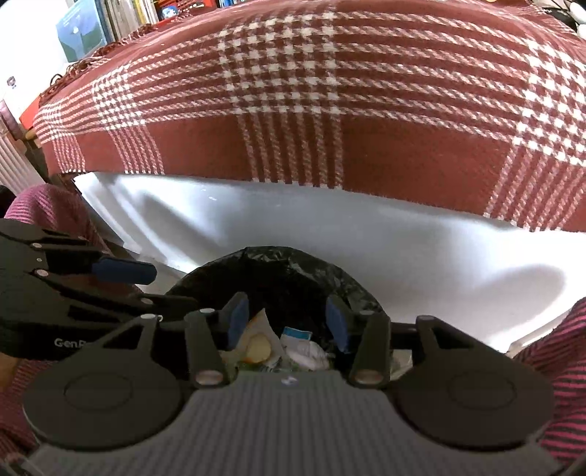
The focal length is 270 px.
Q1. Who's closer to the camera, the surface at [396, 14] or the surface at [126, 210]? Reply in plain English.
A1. Going with the surface at [396, 14].

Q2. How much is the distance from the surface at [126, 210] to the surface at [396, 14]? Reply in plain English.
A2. Straight line: 0.708m.

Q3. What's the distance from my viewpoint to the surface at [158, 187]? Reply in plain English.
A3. The surface at [158, 187] sits about 0.456m away.

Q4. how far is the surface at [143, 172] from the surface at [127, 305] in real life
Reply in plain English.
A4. Estimated: 0.246m.

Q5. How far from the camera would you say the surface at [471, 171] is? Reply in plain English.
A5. Roughly 0.155m.

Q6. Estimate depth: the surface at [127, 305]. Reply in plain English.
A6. It's about 0.120m away.

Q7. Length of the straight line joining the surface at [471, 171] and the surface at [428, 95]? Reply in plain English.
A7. I get 0.063m.

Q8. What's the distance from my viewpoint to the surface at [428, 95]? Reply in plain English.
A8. Its depth is about 0.131m.

